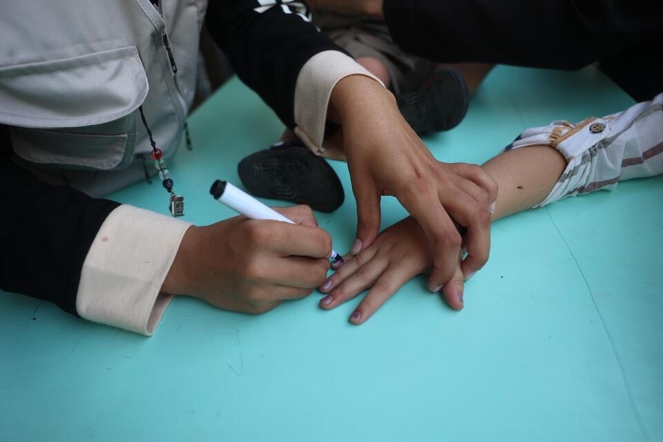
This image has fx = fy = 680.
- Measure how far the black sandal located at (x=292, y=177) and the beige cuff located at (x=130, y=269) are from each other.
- 16.1 cm.
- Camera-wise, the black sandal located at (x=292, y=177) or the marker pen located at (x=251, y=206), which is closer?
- The marker pen.
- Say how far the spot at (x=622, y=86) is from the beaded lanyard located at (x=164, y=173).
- 46.6 cm.
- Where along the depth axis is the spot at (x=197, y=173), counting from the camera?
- 62.4 cm.
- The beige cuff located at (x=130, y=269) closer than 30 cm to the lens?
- No.
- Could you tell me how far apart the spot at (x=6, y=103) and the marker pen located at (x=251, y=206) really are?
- 18.9 cm.
